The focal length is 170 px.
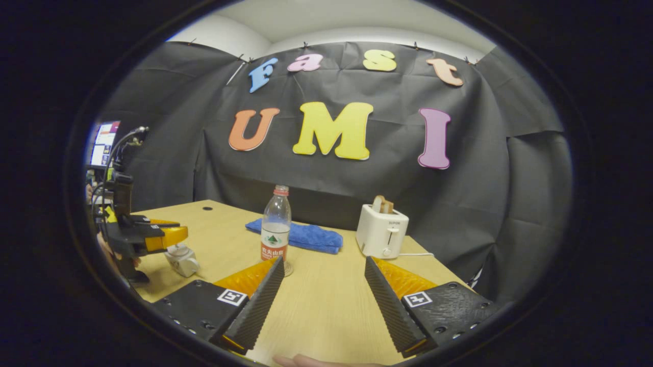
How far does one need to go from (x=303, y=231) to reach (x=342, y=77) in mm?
896

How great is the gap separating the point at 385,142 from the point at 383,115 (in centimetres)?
15.3

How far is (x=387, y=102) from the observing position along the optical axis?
63.5 centimetres

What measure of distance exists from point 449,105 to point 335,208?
0.781m

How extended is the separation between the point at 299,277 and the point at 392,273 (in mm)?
307

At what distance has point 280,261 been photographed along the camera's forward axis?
0.132m

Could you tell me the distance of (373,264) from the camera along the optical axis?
0.120m

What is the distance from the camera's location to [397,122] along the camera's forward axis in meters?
0.618

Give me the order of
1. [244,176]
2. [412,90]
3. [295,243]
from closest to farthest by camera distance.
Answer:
[295,243] → [412,90] → [244,176]

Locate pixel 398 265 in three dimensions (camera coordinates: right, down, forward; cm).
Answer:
(21.5, 27.2, 41.2)

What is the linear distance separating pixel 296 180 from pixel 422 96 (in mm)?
775

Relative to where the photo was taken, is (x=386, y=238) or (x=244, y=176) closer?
(x=386, y=238)

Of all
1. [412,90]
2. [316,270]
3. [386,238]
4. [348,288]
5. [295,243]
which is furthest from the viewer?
[412,90]

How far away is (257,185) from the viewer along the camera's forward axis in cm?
79.5

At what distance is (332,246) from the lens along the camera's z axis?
49.9 centimetres

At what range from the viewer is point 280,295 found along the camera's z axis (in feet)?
0.814

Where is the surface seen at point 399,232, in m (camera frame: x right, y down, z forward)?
(0.211, 0.151, 0.435)

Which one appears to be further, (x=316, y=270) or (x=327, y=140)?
(x=327, y=140)

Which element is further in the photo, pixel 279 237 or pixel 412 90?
pixel 412 90

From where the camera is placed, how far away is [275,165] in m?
0.774

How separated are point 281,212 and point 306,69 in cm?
103.0

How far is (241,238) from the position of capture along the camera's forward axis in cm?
46.4

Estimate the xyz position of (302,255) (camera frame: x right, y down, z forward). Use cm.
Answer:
(-7.7, 23.1, 44.9)
